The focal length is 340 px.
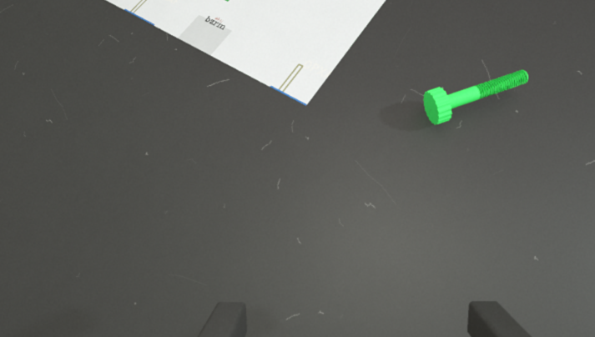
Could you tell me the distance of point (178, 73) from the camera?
9.51 inches

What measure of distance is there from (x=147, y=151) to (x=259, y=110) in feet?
0.249

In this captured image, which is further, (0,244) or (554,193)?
(0,244)

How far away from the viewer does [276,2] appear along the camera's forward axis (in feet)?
0.820

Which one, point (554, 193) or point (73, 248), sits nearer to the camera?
point (554, 193)

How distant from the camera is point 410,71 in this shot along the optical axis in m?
0.209

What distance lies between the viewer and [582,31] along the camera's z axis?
0.197 m

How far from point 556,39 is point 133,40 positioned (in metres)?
0.284

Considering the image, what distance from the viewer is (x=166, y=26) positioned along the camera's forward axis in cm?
26.1

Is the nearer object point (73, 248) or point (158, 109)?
point (73, 248)

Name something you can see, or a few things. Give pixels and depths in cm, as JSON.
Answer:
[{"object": "bolt", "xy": [444, 103], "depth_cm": 17.6}]

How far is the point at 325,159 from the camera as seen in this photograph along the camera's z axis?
0.646 ft

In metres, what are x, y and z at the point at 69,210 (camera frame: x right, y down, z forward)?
(-0.138, 0.026, 0.216)

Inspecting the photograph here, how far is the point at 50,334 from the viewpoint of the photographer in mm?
188

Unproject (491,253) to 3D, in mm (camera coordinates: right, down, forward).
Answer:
(96, 42, 161)

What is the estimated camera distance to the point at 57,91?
25.6 cm

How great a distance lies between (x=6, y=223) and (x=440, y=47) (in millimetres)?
292

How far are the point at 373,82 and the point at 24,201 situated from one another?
0.759ft
